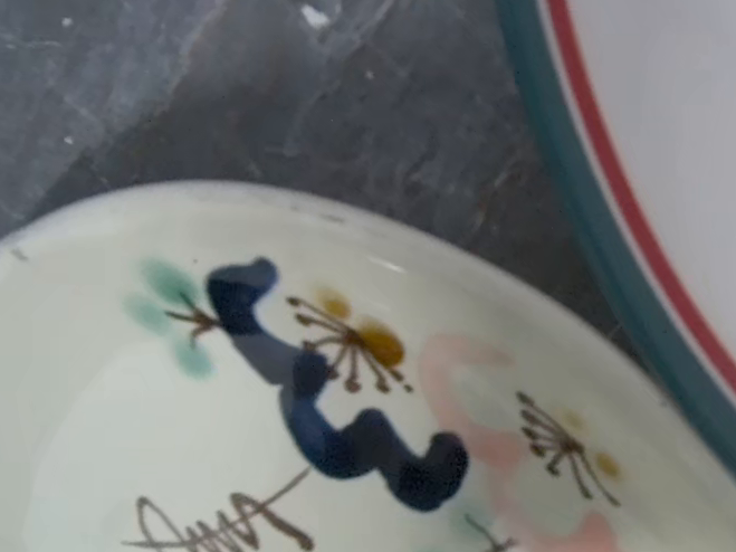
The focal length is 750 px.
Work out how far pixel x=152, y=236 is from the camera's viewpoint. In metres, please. It's about 0.135 m away.
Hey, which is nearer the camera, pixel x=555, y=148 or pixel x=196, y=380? The closer one is pixel x=555, y=148.
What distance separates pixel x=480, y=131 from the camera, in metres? The depth is 0.116 m.
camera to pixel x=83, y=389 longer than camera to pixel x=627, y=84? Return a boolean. True
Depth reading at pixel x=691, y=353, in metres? Close to 0.094 m.
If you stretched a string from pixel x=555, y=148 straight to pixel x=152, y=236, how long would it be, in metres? ~0.065 m
